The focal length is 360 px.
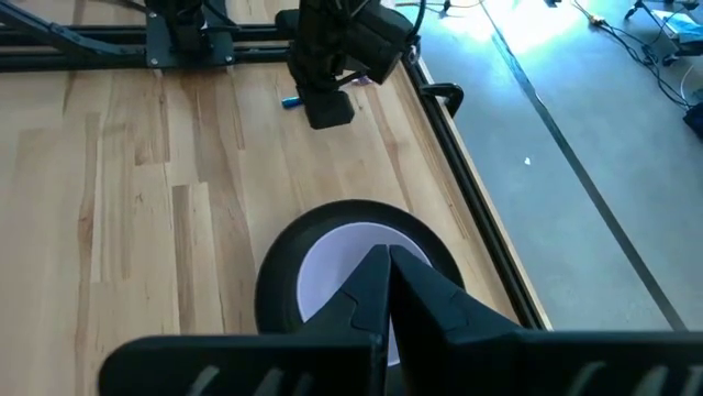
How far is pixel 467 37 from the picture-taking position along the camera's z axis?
2.353m

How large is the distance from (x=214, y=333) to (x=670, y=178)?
2.597 metres

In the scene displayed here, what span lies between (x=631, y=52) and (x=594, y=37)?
0.297 meters

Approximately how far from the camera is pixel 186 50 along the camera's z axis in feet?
1.777

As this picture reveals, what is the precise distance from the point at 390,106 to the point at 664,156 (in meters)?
2.362

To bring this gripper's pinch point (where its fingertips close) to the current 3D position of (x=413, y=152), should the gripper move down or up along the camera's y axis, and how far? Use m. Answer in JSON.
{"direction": "up", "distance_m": 0.094}

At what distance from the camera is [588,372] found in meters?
0.036

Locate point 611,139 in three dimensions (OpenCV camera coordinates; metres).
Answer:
(1.527, -0.358, 2.128)

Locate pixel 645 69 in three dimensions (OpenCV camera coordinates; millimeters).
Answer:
(2114, -946, 2594)

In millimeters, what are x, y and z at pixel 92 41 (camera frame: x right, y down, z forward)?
(-383, -227, 510)

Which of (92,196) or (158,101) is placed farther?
(158,101)

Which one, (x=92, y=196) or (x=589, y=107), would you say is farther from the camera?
(x=589, y=107)

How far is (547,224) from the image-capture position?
5.629 feet

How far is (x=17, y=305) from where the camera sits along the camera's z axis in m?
0.370

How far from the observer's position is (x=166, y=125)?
20.11 inches

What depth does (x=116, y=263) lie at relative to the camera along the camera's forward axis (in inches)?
16.10

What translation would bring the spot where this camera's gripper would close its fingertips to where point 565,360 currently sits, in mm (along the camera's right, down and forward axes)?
(10, -2, -74)

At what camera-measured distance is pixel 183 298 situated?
1.330ft

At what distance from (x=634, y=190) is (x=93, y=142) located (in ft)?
7.844

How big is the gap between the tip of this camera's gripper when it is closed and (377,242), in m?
0.347

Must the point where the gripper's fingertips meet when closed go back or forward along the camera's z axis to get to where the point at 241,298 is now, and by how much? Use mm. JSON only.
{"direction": "forward", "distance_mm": 310}

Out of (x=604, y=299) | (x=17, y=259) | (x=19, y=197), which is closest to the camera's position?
(x=17, y=259)

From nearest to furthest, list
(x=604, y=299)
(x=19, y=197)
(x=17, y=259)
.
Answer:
(x=17, y=259)
(x=19, y=197)
(x=604, y=299)

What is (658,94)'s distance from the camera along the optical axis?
8.107 ft

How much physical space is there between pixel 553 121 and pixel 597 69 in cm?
77.2

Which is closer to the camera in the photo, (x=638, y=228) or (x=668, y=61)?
(x=638, y=228)

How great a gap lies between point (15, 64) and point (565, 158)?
2194 mm
